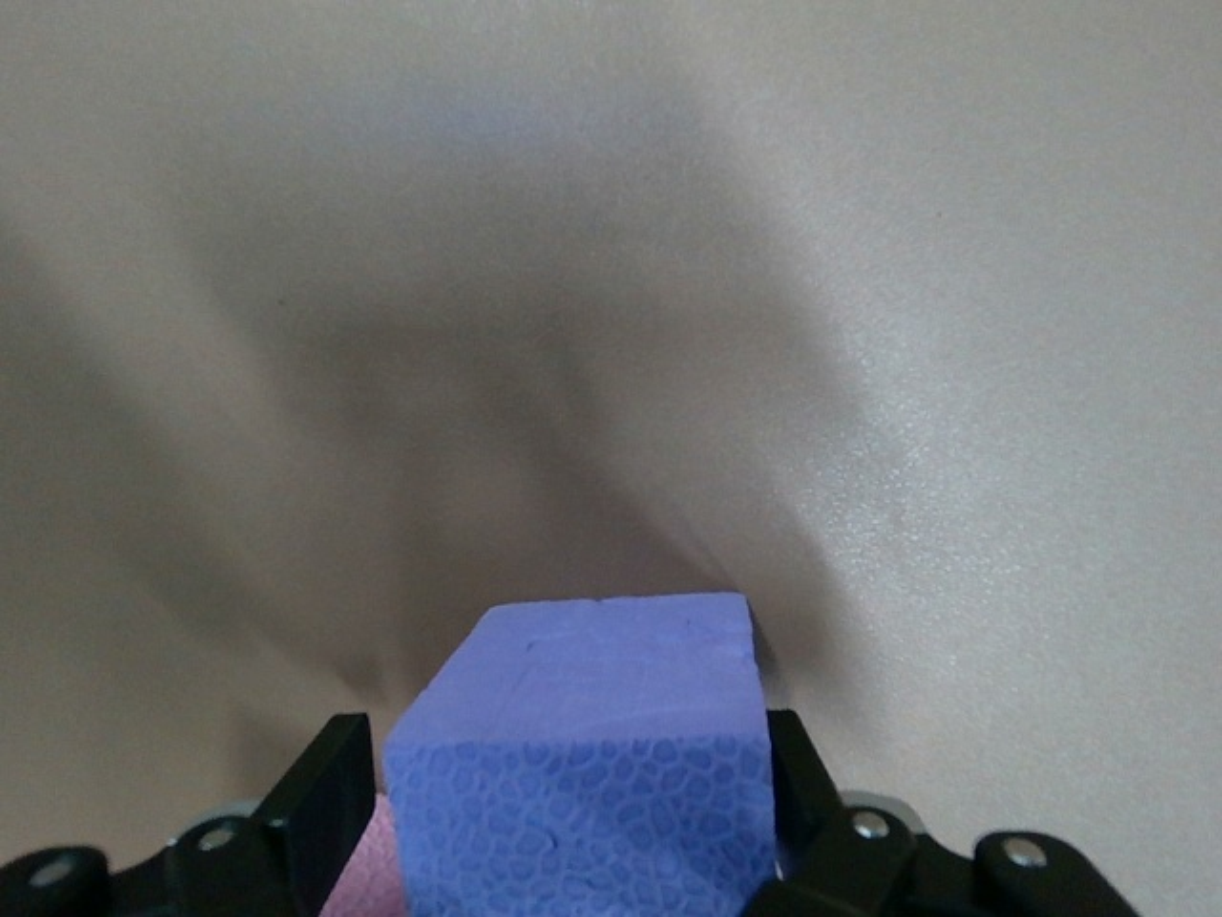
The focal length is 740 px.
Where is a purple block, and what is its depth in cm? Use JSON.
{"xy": [579, 768], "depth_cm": 10.5}
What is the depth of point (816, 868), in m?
0.10
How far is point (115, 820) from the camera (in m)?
0.19
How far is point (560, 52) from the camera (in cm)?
14.8
